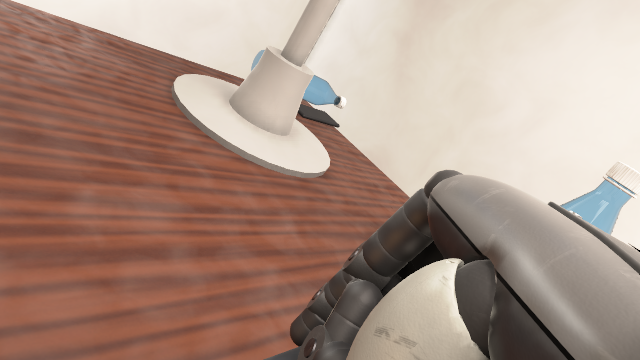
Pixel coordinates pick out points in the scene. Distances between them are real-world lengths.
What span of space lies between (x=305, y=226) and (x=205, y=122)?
0.707ft

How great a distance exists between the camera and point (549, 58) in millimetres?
2189

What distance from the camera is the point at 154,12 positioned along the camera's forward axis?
2.423 m

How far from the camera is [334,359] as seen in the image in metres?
0.102

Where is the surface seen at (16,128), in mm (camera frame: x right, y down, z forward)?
(-278, -47, 365)

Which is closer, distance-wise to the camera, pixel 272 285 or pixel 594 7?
pixel 272 285

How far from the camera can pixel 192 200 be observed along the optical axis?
0.421 m

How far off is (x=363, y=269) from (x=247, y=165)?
0.447 m

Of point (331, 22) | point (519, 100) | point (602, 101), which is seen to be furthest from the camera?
point (331, 22)

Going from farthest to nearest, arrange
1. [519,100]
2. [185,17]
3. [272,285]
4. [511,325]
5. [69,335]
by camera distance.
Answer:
[185,17]
[519,100]
[272,285]
[69,335]
[511,325]

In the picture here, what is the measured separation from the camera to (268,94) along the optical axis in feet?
2.087

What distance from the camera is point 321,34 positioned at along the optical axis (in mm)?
3285

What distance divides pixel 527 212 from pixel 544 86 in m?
2.485

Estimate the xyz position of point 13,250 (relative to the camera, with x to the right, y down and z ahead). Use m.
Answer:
(-0.204, 0.047, 0.266)

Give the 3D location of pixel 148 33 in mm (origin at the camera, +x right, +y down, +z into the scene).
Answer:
(-1065, -910, 2480)

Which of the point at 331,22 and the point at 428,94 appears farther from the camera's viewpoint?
the point at 331,22

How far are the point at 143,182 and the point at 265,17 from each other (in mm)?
2759

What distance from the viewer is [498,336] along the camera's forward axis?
0.208 ft

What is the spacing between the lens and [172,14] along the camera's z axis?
2492 millimetres

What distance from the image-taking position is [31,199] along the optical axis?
1.011 ft

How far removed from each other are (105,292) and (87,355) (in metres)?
0.049

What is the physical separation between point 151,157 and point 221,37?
8.467 ft

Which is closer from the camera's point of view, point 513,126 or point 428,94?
point 513,126
